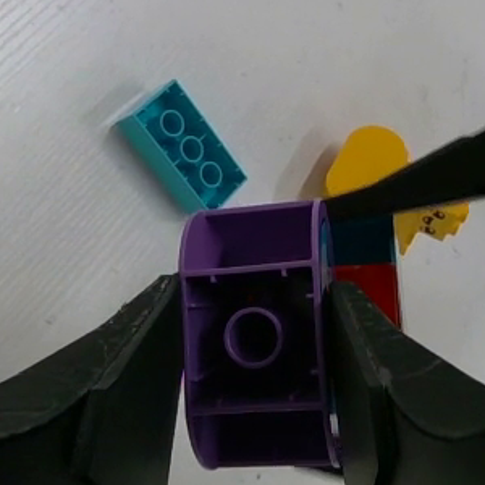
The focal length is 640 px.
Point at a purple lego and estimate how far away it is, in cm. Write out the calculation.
Pixel: (272, 416)
Endpoints: (252, 207), (260, 464)
Span in the image = √((260 − 252)² + (464 − 207)²) = 257 px
Physical span ≈ 6.0 cm
Depth = focal length × physical span ÷ span in the image = 640 × 6.0 ÷ 257 = 14.9 cm
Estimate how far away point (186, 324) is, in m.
0.140
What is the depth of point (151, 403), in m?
0.106
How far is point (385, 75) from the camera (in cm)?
44.1
